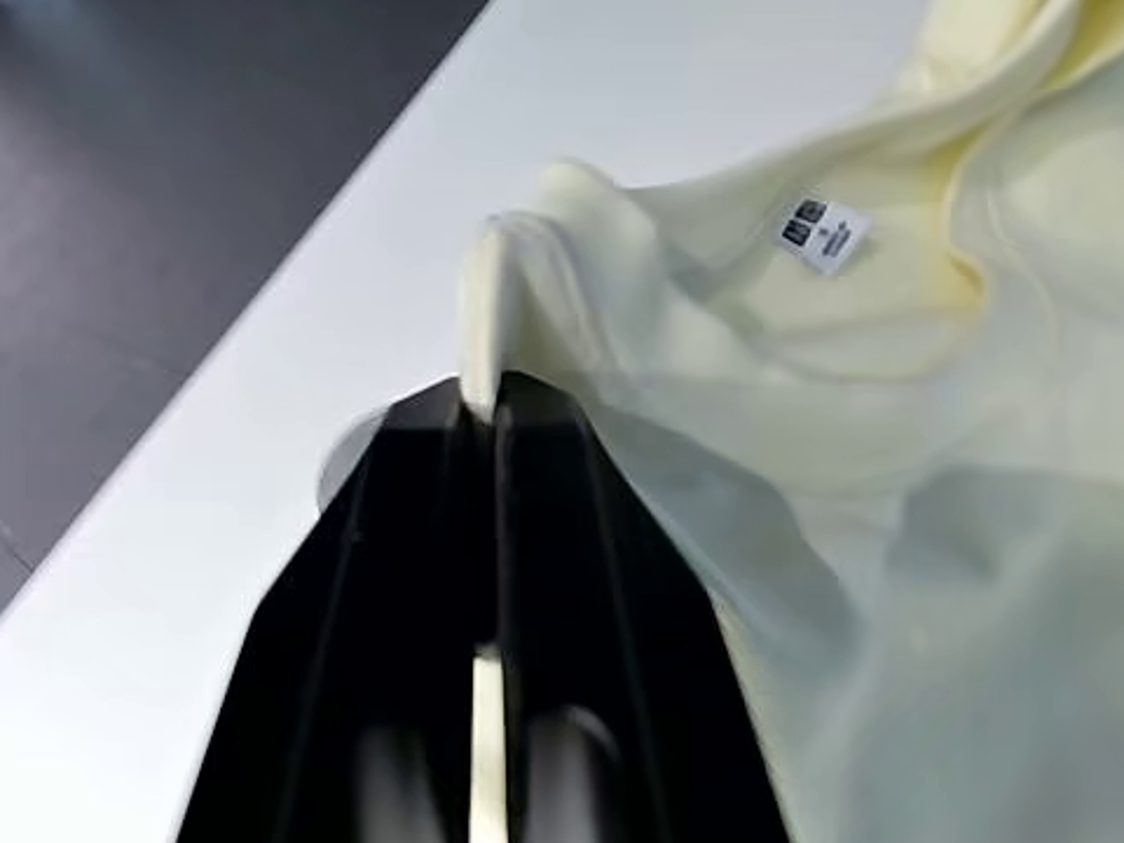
Q1. For a 0.4 inches opening, is the small white label narrow enough?
A1. no

Q2. What distance is the small white label from the camera at? Answer in inches. Tell me briefly.
A2. Approximately 7.8 inches.

